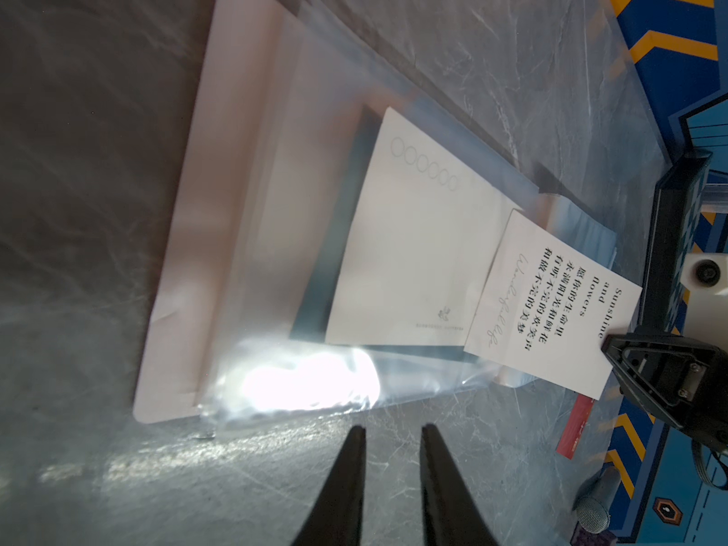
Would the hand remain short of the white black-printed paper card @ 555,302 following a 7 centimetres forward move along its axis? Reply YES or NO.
YES
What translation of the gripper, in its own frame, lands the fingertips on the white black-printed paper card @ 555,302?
121 millimetres to the right, 38 millimetres down, 133 millimetres forward
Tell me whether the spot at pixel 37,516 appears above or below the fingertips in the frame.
below
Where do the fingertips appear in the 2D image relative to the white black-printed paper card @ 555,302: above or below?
below
